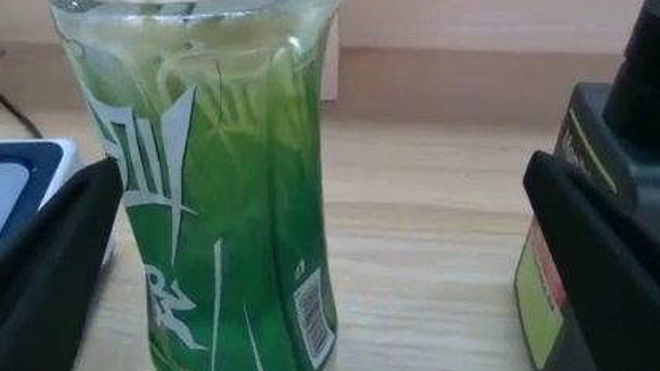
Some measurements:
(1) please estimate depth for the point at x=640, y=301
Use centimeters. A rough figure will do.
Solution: 9 centimeters, roughly.
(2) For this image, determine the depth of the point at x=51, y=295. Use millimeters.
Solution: It's about 81 millimeters away.
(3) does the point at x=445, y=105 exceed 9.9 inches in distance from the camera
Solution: yes
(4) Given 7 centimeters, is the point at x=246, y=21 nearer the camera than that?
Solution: no
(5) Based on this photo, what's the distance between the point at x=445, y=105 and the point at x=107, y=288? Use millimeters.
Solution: The distance is about 259 millimeters.
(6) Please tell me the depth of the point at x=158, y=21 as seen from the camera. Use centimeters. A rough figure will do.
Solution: Close to 10 centimeters.
